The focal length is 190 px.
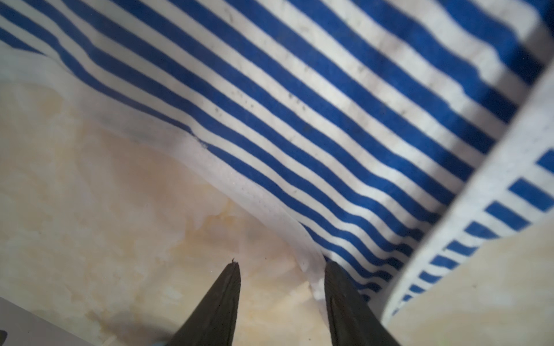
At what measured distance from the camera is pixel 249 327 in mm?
141

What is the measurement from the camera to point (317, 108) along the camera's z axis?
6.7 cm

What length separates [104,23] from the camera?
0.066 metres

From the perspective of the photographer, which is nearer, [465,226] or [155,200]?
[465,226]

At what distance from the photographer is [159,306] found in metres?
0.148

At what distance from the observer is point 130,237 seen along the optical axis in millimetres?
117

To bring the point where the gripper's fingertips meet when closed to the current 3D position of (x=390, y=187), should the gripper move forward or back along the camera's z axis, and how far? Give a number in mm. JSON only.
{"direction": "back", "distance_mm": 18}

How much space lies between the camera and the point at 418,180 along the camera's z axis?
0.072 m

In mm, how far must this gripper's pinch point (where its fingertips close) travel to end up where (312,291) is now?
31

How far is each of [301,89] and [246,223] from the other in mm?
65

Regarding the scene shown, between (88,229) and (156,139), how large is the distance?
8.8 cm

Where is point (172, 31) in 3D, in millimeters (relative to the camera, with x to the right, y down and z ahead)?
(-35, -42, 64)

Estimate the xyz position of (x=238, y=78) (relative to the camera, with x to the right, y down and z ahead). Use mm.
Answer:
(-14, -29, 68)

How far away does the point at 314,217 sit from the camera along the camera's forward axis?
88mm

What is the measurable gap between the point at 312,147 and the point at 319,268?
0.062m

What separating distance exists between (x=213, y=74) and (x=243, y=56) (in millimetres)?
13

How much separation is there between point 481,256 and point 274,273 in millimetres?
97

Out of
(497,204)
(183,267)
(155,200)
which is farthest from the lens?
(183,267)

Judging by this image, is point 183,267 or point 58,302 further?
point 58,302

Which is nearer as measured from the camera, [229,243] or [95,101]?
[95,101]

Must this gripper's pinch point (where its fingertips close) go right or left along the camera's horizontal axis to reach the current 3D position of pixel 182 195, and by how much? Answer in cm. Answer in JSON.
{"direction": "left", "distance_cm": 4.7}

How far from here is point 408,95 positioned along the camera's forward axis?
60 mm

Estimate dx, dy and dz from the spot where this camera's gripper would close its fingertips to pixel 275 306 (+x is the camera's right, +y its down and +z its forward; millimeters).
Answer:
(-1, 33, 30)

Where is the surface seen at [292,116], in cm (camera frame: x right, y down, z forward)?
(0.5, -1.7, 7.0)

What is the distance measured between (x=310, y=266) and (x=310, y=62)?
0.292 feet

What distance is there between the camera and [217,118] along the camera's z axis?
2.96 inches

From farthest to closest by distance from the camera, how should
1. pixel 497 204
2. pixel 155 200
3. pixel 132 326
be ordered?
1. pixel 132 326
2. pixel 155 200
3. pixel 497 204
